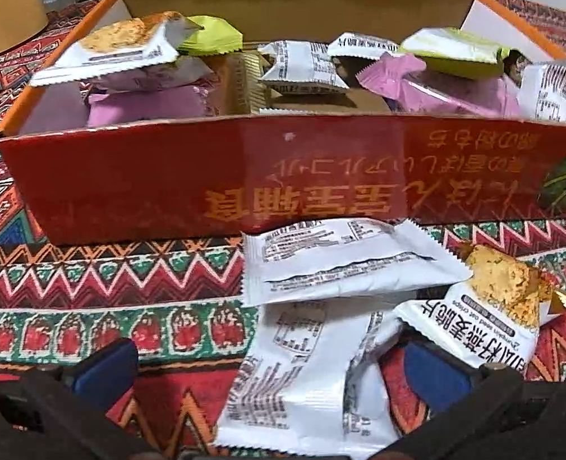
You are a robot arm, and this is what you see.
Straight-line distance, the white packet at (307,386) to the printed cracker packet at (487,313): 70 mm.
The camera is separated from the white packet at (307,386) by 124 mm.
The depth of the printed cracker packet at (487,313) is 138 mm.
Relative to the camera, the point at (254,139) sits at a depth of 153 mm.
